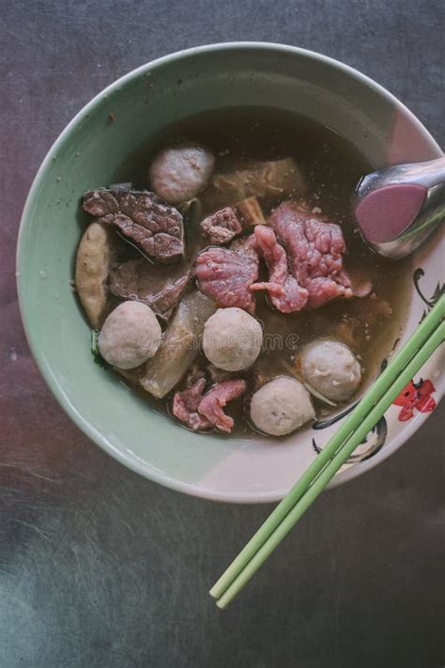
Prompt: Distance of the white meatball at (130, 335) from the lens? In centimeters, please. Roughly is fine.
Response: 39

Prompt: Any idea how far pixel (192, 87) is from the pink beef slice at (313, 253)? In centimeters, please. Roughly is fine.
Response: 8

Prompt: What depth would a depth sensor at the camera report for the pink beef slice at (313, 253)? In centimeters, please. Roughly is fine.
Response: 41

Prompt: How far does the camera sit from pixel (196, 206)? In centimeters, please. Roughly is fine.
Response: 41

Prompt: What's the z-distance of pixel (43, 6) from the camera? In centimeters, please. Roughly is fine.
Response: 42

